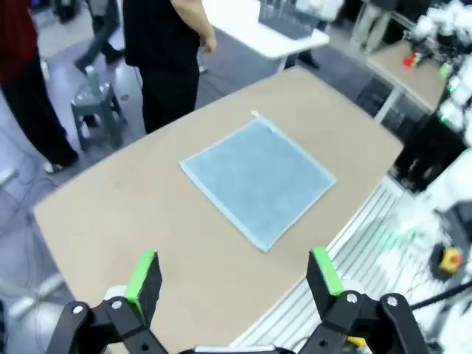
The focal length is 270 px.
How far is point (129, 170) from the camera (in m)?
0.707
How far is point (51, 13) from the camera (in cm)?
246.9
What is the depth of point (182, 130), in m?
0.811
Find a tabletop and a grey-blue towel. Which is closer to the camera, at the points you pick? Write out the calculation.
Tabletop: pixel (148, 214), depth ≈ 64.7 cm
Grey-blue towel: pixel (258, 178), depth ≈ 75.2 cm
Compare the depths: 64.7 < 75.2
Closer: tabletop
